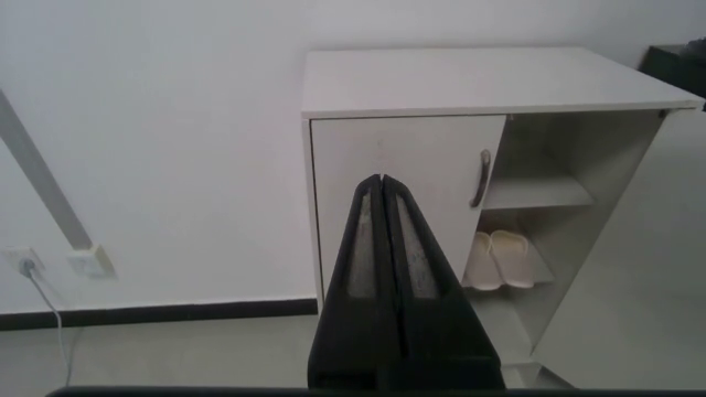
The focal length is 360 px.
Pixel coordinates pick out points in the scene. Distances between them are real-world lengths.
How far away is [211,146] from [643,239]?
920mm

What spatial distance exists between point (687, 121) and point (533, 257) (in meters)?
0.48

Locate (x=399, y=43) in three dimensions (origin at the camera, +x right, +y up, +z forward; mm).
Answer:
(100, 331, 756)

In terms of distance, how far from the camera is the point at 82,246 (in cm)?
100.9

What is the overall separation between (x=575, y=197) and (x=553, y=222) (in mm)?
146

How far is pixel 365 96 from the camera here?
1.707 feet

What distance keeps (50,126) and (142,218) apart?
296 millimetres

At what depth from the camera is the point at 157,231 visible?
1.01 m

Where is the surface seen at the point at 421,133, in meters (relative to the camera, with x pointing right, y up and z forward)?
(0.100, 0.097, 0.518)

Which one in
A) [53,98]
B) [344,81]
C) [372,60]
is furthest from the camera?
[53,98]

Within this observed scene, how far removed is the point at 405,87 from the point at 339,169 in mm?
163

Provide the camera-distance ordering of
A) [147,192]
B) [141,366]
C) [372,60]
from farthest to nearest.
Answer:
[141,366], [147,192], [372,60]

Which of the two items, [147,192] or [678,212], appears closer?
[678,212]

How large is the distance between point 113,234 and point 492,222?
1065 mm

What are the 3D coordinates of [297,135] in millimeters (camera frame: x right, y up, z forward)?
(-126, 153, 829)

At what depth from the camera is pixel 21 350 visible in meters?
1.17

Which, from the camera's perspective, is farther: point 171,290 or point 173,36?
point 171,290

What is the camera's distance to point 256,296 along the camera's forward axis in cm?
119.4

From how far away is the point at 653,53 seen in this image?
78.9 centimetres

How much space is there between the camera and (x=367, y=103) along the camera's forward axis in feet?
1.65

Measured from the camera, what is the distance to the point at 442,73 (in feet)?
2.01

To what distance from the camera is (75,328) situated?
1218 millimetres

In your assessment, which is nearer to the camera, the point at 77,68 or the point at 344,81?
the point at 344,81
